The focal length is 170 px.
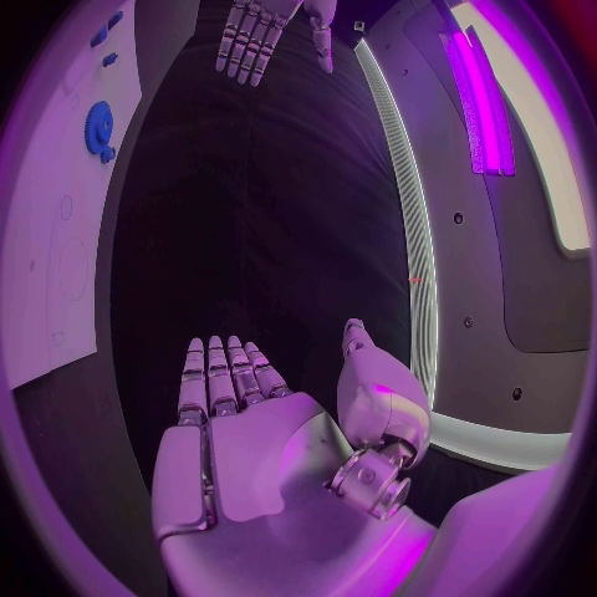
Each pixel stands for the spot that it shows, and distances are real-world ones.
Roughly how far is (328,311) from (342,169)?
74.3 cm

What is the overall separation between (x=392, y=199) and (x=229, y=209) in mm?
1403

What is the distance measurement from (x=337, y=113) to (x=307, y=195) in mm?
794

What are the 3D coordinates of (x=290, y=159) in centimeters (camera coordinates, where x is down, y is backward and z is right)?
(-56.1, -74.1, -1.7)

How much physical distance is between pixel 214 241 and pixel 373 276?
94.5 centimetres

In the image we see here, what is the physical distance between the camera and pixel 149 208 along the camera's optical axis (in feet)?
1.320

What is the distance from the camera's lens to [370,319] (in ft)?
3.257

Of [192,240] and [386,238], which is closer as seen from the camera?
[192,240]

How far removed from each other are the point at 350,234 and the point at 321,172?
335mm

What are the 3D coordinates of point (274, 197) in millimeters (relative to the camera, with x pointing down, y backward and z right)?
(-358, -692, -86)

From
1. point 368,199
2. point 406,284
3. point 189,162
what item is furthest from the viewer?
point 406,284

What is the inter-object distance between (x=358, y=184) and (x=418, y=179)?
32.18 inches

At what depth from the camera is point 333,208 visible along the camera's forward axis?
2.868ft

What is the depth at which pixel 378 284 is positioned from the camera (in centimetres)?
105.6

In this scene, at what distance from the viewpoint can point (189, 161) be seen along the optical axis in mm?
496

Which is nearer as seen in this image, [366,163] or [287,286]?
[287,286]

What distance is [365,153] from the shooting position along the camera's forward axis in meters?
1.101

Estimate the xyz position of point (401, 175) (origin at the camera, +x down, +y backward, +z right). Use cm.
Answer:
(-99.5, -132.8, 109.4)

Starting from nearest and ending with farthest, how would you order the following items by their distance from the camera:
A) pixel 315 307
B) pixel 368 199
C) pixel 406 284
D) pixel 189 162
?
pixel 189 162
pixel 315 307
pixel 368 199
pixel 406 284

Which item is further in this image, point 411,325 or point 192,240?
point 411,325

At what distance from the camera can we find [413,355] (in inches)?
49.06

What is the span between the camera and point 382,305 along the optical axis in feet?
3.520

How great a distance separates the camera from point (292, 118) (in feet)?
2.487
